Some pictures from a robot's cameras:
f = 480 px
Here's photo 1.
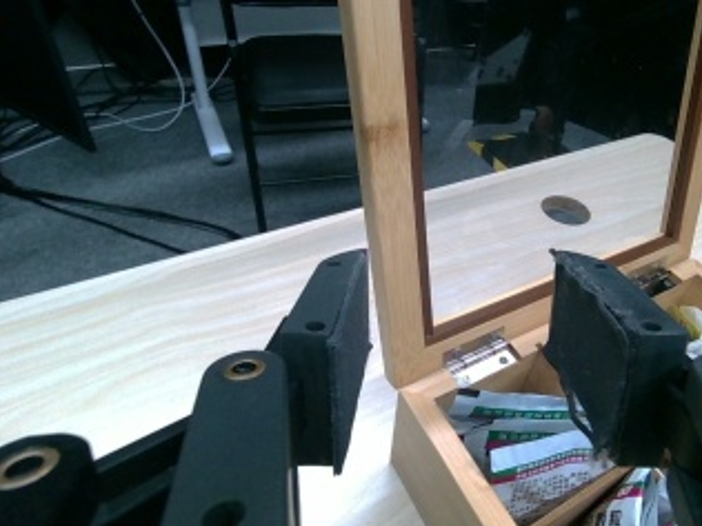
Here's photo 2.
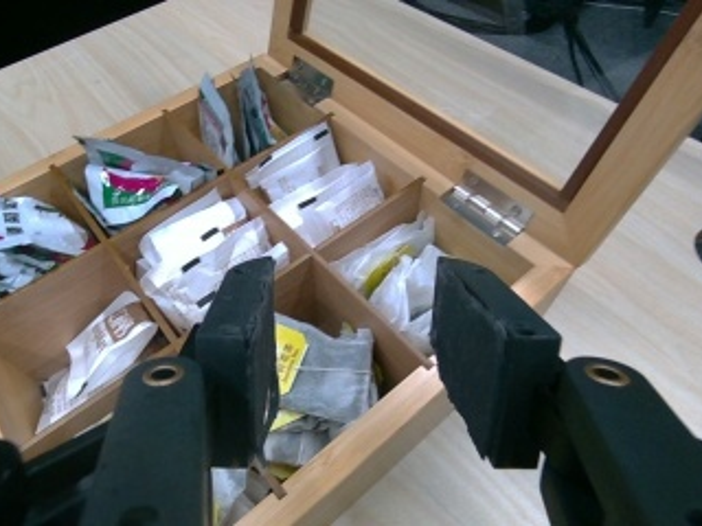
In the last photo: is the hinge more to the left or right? right
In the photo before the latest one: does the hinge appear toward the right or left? right
